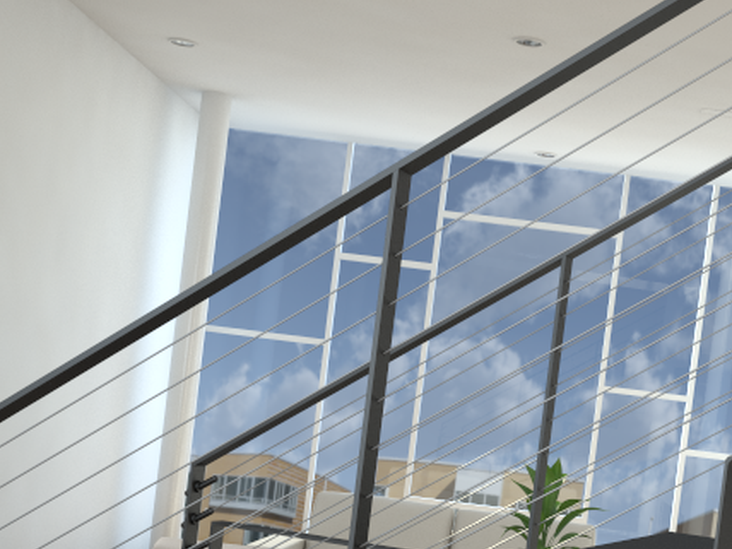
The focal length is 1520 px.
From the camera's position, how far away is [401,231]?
2.12m

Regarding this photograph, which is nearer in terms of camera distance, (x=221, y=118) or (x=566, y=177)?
(x=221, y=118)

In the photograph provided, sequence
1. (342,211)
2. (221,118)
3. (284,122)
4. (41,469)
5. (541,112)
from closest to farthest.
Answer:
1. (342,211)
2. (41,469)
3. (541,112)
4. (221,118)
5. (284,122)

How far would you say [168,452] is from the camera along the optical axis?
7.56 meters

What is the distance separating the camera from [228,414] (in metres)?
8.61

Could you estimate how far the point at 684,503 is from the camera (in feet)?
27.1

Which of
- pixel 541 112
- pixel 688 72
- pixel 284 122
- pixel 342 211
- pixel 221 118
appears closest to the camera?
pixel 342 211

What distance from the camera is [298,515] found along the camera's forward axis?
27.9 feet

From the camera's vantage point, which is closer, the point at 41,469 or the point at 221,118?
the point at 41,469

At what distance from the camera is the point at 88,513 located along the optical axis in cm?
707

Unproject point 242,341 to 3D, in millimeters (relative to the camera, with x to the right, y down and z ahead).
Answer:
(-695, 380, 8636)

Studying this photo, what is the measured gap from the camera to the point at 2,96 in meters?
5.62

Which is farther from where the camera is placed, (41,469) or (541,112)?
(541,112)

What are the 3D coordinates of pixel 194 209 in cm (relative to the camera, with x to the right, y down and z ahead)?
(-84, -31, 766)

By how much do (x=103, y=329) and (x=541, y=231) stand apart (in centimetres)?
266

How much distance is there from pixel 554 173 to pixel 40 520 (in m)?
3.59

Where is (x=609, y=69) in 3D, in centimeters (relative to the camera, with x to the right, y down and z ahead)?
(96, -80, 604)

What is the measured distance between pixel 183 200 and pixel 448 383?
68.8 inches

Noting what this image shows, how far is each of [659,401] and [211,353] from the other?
2.53m

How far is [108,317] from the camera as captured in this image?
280 inches

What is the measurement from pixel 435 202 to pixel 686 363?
1667 millimetres

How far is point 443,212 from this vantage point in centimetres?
854

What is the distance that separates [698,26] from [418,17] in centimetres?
104
